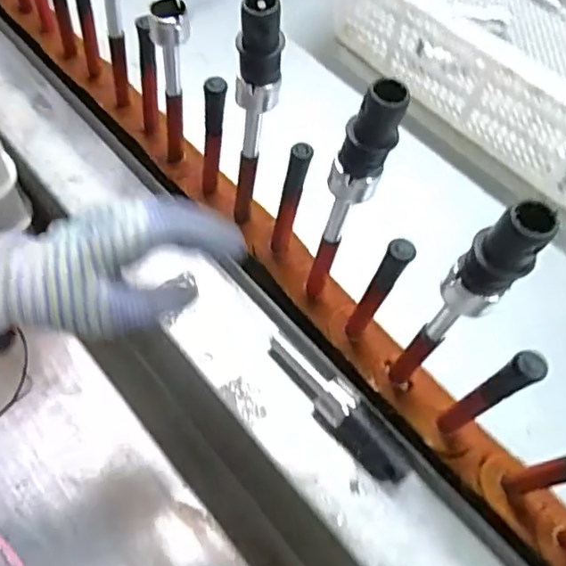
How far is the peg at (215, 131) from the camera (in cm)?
54.2
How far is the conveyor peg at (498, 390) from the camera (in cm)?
40.2
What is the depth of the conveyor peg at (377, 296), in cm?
45.4
